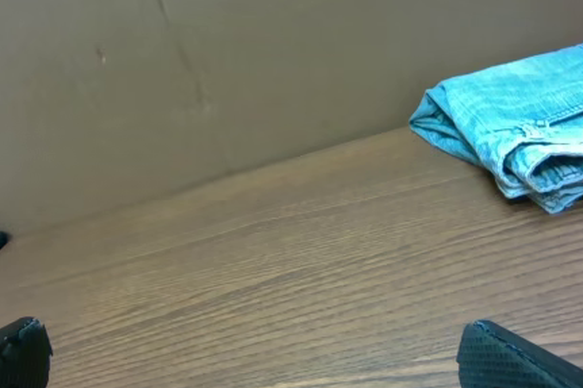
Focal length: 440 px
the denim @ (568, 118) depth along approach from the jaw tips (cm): 30.2
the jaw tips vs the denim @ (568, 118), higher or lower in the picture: lower
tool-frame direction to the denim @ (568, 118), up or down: down
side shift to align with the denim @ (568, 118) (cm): 27.6 right
